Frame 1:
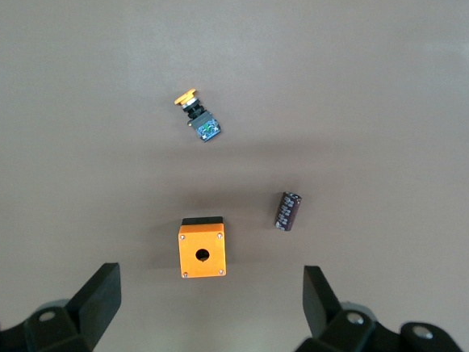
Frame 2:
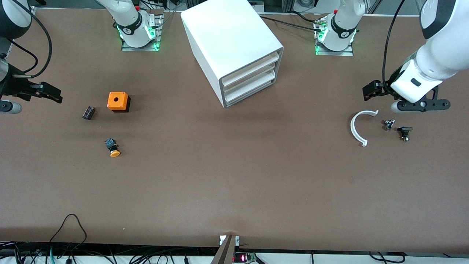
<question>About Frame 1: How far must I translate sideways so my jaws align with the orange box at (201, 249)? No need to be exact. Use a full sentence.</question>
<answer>Laterally, the orange box at (201, 249) lies away from the gripper tips by 4 cm to the left.</answer>
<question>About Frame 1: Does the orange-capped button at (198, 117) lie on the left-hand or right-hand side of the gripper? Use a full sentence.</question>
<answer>With the gripper as reference, the orange-capped button at (198, 117) sits to the left.</answer>
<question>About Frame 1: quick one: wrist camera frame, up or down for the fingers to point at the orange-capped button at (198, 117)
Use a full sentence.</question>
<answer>Seen from the hand camera, aiming at the orange-capped button at (198, 117) calls for a shift up.</answer>
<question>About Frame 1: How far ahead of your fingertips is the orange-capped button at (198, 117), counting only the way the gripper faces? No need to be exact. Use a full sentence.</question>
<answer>The axial distance from the jaws to the orange-capped button at (198, 117) is 33 cm.</answer>
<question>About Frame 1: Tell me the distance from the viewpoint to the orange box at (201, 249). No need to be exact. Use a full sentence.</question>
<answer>The distance from the camera to the orange box at (201, 249) is 51 cm.</answer>
